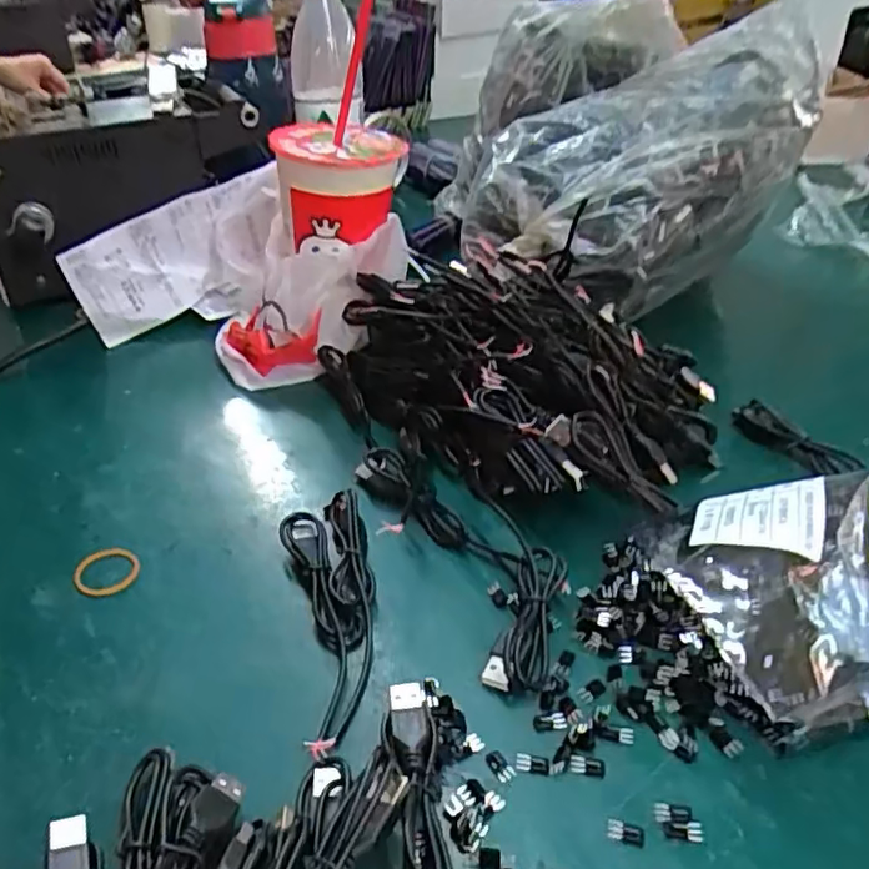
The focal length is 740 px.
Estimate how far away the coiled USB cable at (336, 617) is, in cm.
34.6
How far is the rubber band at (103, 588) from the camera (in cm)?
38.0
